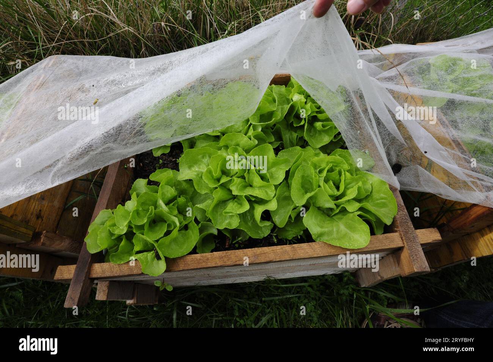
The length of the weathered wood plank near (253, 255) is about 83.4cm.
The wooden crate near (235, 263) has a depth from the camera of 82.3cm.
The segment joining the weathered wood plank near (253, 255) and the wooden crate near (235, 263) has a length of 4.3cm.
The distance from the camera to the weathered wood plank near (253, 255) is 82.3cm.
